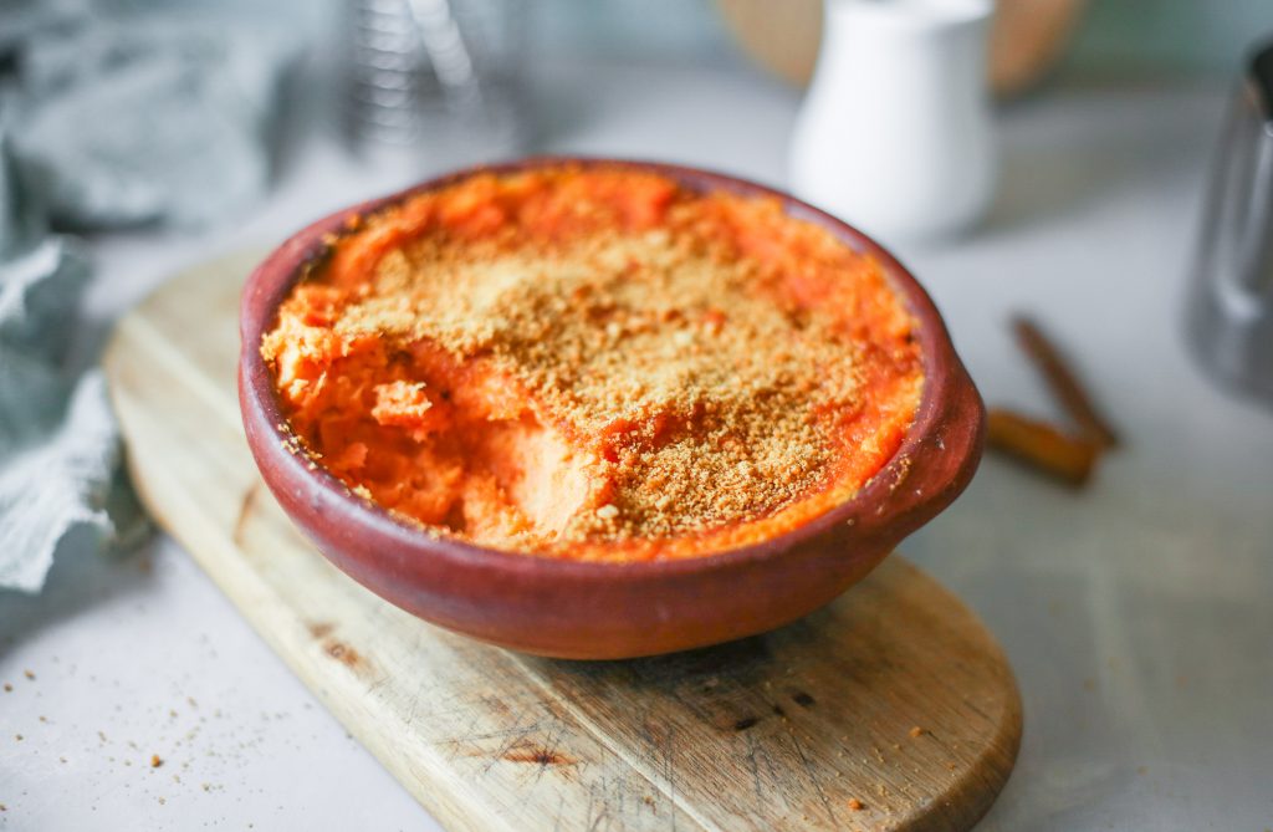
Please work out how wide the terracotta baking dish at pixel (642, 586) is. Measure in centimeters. 15.0 centimeters
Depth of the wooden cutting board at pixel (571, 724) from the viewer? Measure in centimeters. 45.0 centimeters
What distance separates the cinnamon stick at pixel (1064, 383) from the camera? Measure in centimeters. 60.1 centimeters
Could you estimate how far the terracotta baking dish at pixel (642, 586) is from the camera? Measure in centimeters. 40.9 centimeters
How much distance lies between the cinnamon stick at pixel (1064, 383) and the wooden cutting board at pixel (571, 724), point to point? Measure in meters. 0.229 meters
